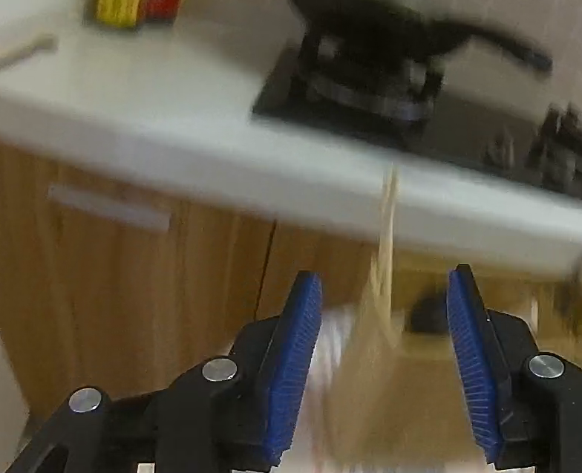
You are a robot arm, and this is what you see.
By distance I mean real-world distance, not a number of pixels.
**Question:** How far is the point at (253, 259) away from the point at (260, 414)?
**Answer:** 398 mm

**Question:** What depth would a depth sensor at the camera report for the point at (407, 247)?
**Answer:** 434 mm

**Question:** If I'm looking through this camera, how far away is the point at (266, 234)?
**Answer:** 454 mm

